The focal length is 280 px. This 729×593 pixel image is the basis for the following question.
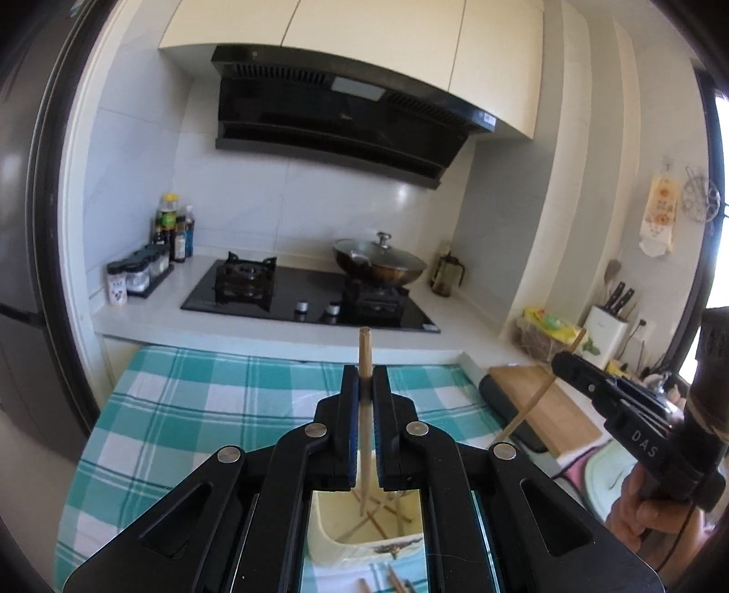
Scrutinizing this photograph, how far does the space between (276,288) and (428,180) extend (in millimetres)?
695

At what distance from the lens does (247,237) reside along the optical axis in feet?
3.367

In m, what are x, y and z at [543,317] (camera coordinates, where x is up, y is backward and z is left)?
(-0.051, -0.809, -0.612)

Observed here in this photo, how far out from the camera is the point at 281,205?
101.2cm

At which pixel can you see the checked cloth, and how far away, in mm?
(182, 411), 409 mm

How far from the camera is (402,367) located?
706mm

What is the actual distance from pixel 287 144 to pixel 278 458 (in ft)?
3.292

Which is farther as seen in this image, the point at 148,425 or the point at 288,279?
the point at 288,279

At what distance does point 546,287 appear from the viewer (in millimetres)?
864

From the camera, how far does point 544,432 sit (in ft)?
1.453

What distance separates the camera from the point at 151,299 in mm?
602

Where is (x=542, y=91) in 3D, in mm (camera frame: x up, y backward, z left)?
(765, -645, -659)

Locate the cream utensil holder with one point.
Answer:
(326,532)

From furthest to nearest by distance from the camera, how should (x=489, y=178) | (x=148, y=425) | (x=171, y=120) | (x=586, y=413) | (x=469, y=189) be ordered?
(x=469, y=189) → (x=489, y=178) → (x=171, y=120) → (x=586, y=413) → (x=148, y=425)

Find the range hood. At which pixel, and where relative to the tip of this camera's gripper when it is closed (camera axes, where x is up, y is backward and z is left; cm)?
(342, 119), offset (63.3, -65.2, 6.4)

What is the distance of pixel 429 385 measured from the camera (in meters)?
0.662

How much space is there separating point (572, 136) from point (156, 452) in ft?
4.501

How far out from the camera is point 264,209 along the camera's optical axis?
3.278 feet

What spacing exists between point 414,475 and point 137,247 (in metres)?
0.981

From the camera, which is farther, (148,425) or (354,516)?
(148,425)
